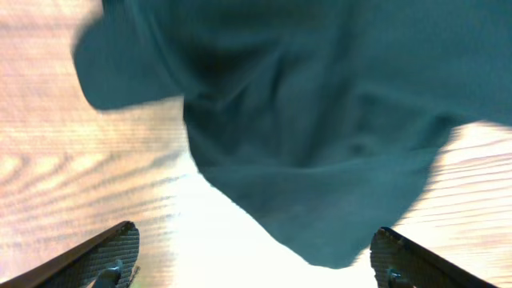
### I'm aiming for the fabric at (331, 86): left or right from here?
Easy: right.

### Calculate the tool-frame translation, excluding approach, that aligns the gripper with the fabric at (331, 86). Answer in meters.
You'd move 0.046 m to the right and 0.034 m up.

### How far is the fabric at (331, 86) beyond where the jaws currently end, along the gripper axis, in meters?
0.088 m from the fingertips.

